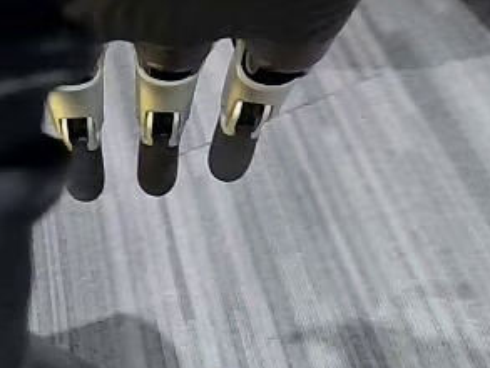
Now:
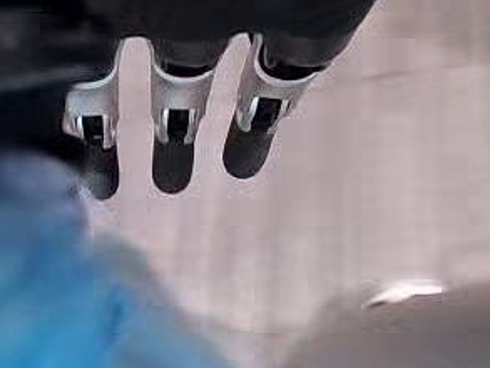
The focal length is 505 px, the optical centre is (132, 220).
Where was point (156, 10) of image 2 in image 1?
on the gripper
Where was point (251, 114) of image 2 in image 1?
on the gripper
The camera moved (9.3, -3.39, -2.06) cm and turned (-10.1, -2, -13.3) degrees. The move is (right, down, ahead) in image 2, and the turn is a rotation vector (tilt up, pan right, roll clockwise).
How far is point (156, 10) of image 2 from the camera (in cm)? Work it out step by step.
In image 1: it moves with the camera, so can't triangulate
Depth ≈ 7.4 cm
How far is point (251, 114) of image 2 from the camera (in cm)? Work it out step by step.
In image 1: it moves with the camera, so can't triangulate
Depth ≈ 14.6 cm
